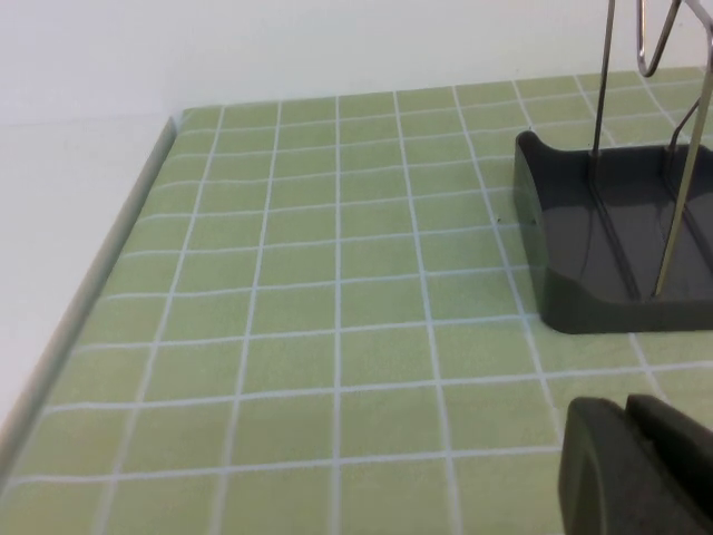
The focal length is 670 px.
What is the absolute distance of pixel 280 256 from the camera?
0.403m

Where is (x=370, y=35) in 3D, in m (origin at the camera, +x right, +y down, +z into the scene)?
(0.014, -0.191, 0.532)

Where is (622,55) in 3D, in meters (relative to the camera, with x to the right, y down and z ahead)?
(0.217, -0.180, 0.549)

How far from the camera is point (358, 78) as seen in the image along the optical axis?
55.5cm

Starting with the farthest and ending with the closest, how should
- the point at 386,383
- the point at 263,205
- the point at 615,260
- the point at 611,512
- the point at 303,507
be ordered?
the point at 263,205
the point at 615,260
the point at 386,383
the point at 303,507
the point at 611,512

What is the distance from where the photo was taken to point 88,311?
0.388 metres

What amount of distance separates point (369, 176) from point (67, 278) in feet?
0.667

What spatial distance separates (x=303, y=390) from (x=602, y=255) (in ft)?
0.610

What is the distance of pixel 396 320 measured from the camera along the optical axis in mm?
353

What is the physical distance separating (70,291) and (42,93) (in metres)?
0.251

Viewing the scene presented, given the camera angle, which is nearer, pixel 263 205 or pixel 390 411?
pixel 390 411

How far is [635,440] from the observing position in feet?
0.307

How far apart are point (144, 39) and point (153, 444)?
1.170 feet

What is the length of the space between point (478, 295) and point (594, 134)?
191mm

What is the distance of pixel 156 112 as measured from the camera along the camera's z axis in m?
0.571

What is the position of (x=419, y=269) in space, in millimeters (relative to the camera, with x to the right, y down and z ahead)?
(38, -5, 383)

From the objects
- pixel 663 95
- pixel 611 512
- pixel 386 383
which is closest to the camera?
pixel 611 512

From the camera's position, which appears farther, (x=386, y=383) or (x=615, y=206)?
(x=615, y=206)

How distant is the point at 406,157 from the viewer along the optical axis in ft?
1.565

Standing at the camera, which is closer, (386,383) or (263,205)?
(386,383)

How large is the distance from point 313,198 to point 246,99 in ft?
0.543

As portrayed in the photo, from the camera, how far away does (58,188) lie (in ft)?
1.588

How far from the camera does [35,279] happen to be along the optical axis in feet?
1.330
